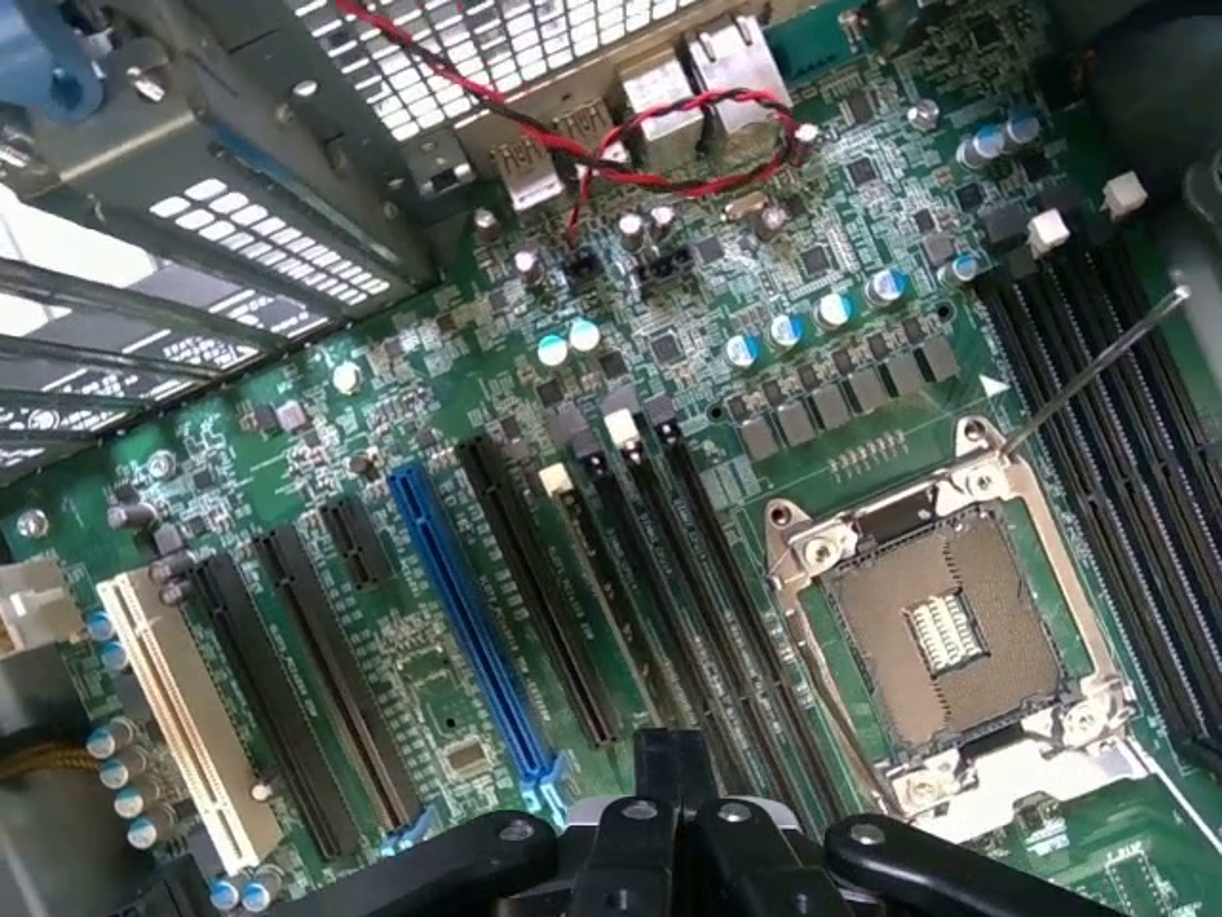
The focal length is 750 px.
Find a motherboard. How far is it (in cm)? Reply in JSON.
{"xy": [669, 469], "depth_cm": 20.5}
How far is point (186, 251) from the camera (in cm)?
12.9
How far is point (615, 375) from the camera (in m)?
0.20
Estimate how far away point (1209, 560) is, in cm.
19.7
